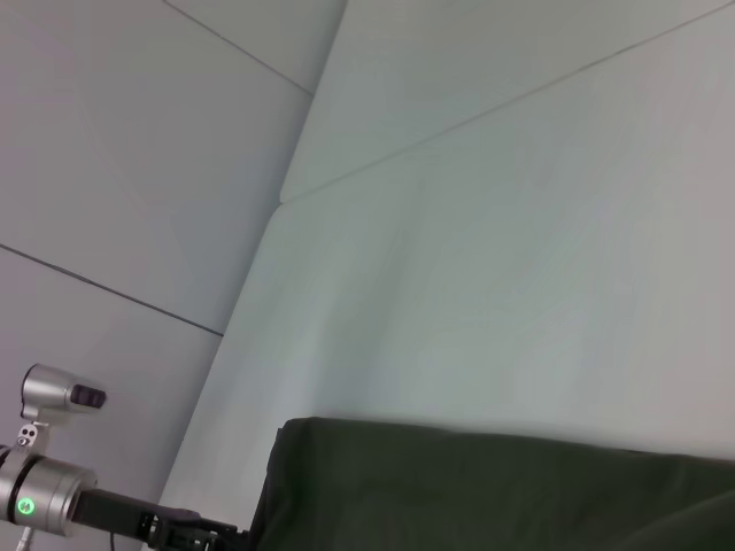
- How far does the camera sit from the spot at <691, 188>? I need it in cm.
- Roughly 38.8 cm.
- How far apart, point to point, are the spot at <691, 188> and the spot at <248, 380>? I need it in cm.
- About 56.1 cm apart.
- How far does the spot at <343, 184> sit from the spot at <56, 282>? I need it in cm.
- ~38.3 cm
